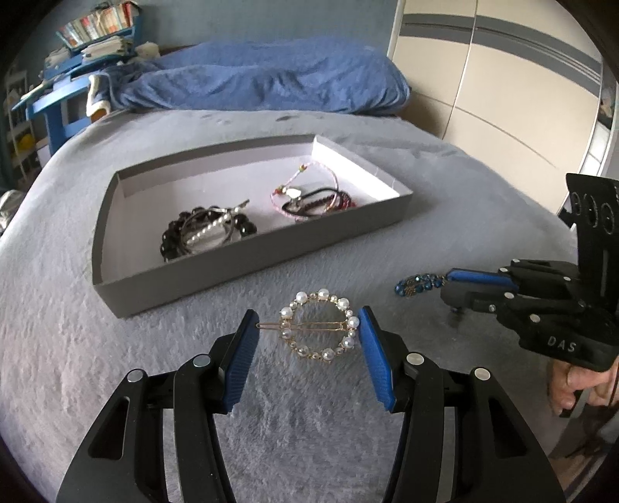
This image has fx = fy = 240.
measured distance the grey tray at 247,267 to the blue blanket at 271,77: 90.7 cm
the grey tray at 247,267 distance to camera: 16.1 cm
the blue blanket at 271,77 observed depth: 73.0 cm
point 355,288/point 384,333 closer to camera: point 384,333
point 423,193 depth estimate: 32.7 cm
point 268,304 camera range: 15.3 cm
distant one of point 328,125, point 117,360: point 328,125
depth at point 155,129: 44.6 cm
